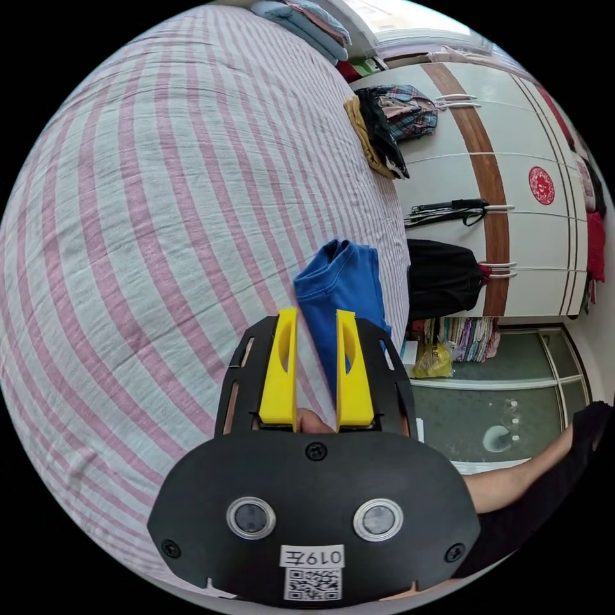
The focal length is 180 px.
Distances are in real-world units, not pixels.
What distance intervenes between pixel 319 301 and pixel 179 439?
0.210 meters

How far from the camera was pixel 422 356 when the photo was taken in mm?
1844

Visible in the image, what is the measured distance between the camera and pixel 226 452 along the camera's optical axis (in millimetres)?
43

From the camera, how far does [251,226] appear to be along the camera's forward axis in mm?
166

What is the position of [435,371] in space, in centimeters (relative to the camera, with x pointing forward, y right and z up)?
(167.6, 141.1, -67.5)

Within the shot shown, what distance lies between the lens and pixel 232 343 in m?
0.152

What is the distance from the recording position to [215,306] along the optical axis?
0.138 meters

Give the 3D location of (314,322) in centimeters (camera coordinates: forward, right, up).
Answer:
(22.8, 0.4, -1.3)

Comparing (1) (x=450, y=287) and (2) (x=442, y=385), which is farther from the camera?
(2) (x=442, y=385)

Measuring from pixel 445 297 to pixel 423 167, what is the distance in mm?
1158

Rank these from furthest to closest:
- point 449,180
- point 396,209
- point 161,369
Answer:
1. point 449,180
2. point 396,209
3. point 161,369

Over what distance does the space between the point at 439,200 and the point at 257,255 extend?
1724 millimetres

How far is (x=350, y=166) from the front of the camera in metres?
0.386

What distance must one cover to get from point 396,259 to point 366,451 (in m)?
0.738

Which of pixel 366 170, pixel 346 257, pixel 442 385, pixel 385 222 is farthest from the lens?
pixel 442 385

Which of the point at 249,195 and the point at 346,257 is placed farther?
the point at 346,257

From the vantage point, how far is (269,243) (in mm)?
186

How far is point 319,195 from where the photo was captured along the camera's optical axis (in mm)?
266

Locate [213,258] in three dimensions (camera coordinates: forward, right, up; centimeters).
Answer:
(13.5, -8.2, 4.5)

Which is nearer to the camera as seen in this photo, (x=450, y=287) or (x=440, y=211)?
(x=440, y=211)

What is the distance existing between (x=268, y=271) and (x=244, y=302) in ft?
0.148

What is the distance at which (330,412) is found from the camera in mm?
285

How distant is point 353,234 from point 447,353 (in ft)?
6.579
